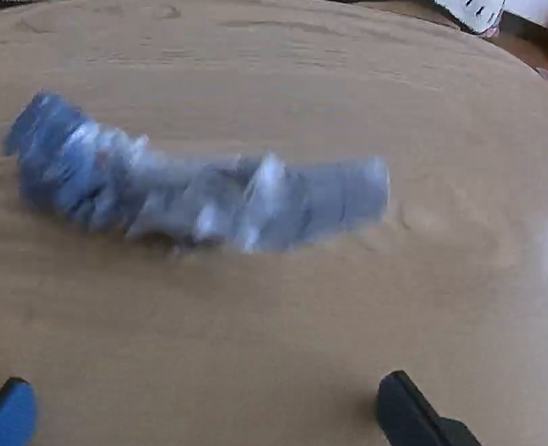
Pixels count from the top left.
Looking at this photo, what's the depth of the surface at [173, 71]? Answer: 19.8 cm
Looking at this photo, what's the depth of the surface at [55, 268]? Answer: 12.5 cm
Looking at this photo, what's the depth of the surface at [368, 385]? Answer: 11.7 cm
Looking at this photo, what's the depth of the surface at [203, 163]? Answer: 11.7 cm
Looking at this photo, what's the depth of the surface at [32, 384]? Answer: 10.1 cm
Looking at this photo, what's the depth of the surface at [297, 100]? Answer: 19.3 cm
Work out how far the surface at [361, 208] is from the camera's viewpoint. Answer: 10.5 cm
